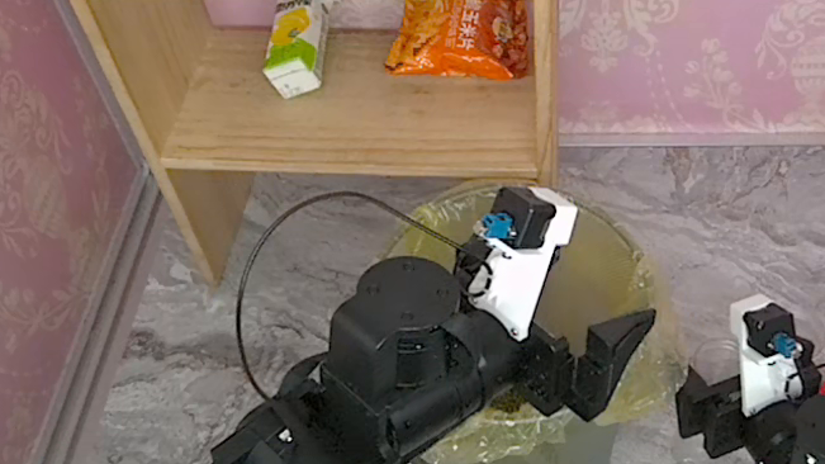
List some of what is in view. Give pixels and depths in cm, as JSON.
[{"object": "mesh trash bin", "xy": [520, 462], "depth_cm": 67.6}, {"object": "wooden two-tier shelf", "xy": [193, 98], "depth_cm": 97.9}, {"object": "green white carton box", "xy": [294, 62], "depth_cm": 94.1}]
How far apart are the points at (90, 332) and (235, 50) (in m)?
0.381
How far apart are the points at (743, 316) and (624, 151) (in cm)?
52.4
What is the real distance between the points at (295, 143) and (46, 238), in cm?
33.3
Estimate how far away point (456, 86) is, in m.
0.987
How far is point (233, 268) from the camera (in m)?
1.108
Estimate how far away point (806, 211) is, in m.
1.164
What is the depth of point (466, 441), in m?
0.679
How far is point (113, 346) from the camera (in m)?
1.061
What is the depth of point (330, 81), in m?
0.991
